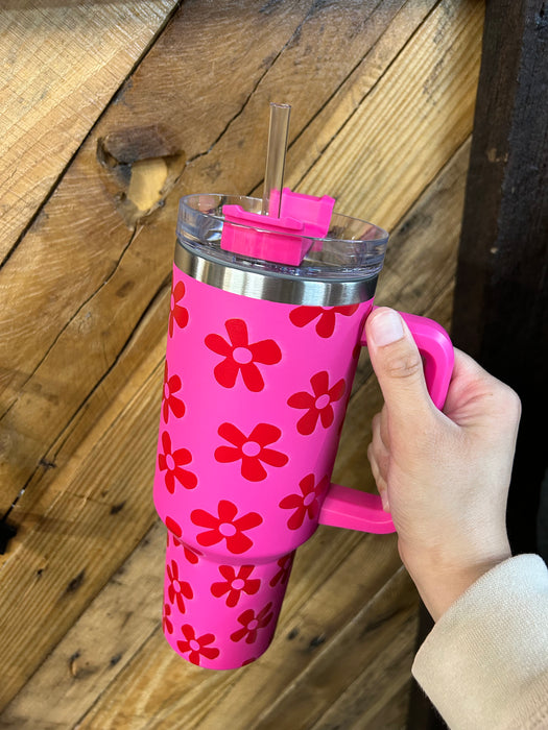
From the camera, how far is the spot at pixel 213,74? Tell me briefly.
Measured from the camera, the spot at pixel 213,74 is 55.7 centimeters away.

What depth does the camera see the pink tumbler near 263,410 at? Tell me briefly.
The distance from the camera to the pink tumbler near 263,410 is 47.9 centimeters.

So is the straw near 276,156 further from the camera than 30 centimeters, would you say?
yes

